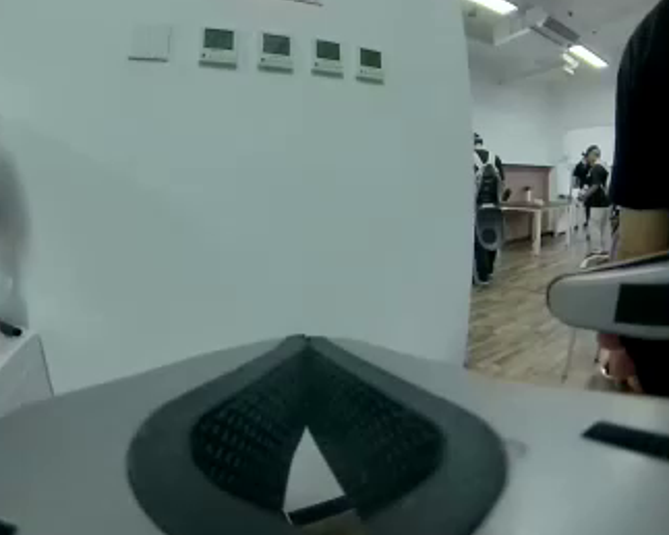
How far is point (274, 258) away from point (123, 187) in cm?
37.4

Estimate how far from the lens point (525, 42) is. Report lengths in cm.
340.0

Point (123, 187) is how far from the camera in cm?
55.0

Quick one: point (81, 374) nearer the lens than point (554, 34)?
Yep

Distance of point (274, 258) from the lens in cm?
73.4

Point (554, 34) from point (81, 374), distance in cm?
481.2

